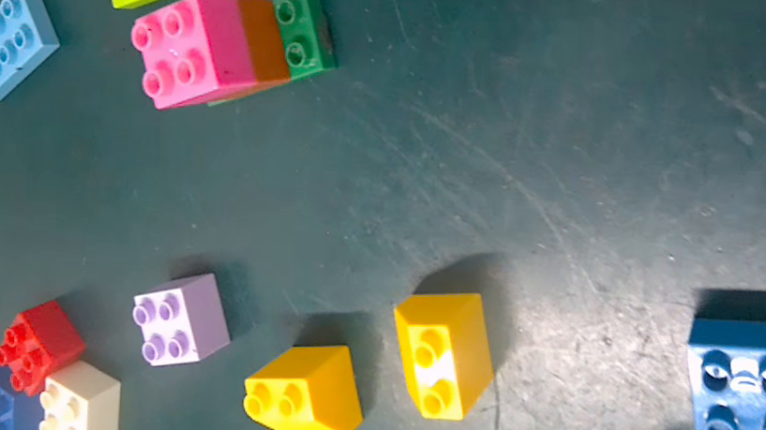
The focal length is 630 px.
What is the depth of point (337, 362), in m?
0.261
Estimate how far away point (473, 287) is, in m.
0.241
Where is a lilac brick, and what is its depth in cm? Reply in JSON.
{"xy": [179, 318], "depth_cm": 28.2}
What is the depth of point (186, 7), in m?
0.222
